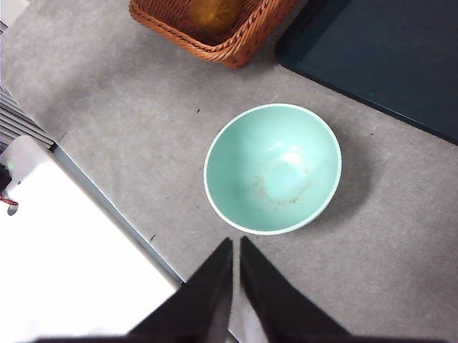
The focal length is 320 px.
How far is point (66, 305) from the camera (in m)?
0.359
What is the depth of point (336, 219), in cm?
29.5
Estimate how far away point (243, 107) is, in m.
0.373
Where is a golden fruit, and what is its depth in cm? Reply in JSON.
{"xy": [215, 13], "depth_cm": 37.6}
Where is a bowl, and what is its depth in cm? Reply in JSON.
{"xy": [272, 169], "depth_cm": 33.1}
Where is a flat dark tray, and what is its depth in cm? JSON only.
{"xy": [386, 58], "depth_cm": 32.9}
